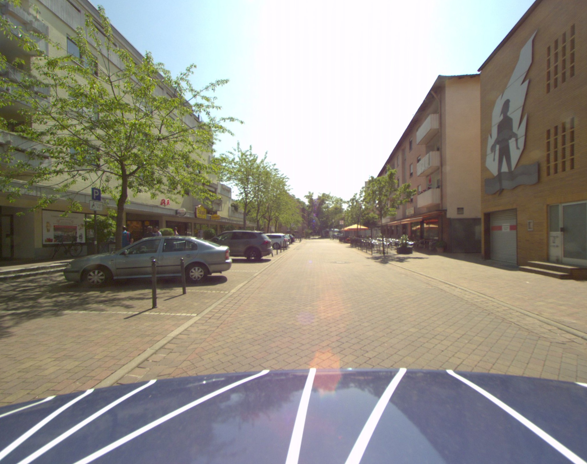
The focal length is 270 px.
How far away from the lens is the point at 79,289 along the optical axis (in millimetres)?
7770

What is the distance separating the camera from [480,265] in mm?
12050

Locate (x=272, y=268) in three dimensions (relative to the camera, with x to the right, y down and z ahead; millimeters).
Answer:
(-930, 1754, 12698)

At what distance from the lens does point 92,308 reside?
20.3ft

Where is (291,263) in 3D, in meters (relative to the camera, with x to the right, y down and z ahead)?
(-0.02, 1.70, 14.59)

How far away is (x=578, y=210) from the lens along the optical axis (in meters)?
7.76

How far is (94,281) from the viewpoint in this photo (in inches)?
298

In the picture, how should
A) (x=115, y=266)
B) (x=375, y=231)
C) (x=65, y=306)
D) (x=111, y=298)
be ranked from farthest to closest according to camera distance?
(x=375, y=231) → (x=115, y=266) → (x=111, y=298) → (x=65, y=306)

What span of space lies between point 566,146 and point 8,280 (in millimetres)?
18351

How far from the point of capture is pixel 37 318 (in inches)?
218

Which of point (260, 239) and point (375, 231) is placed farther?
point (375, 231)

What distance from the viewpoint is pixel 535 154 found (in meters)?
9.54

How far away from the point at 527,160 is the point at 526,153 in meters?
0.26

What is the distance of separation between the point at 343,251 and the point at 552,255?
1447 centimetres

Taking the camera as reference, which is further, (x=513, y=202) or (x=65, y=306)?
(x=513, y=202)

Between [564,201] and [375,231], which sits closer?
[564,201]

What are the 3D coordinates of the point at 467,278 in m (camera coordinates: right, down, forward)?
(6.05, 1.62, 8.78)

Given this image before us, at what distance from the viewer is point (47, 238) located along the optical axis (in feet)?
45.3

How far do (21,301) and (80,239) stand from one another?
33.1 feet

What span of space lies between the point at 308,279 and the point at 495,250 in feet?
33.8

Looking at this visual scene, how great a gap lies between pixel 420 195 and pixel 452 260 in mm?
9641

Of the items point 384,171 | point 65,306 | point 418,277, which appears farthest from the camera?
point 384,171

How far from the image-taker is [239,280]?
949cm
